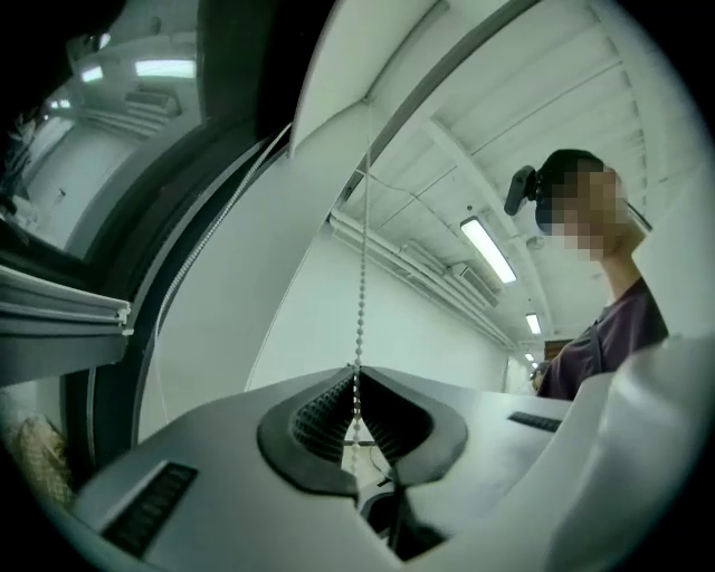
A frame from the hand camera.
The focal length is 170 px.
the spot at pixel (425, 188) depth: 1.4 m
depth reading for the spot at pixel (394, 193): 1.5 m
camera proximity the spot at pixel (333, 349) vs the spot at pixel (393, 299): the spot at pixel (333, 349)
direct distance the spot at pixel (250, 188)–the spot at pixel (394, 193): 1.5 m
